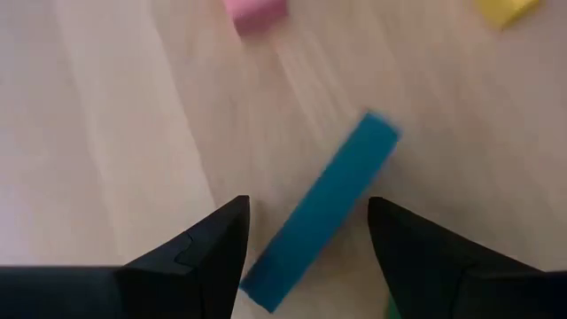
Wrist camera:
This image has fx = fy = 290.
The true width of the teal bar is 0.6 in.
Lengthwise, the teal bar comes in at around 2.9 in.
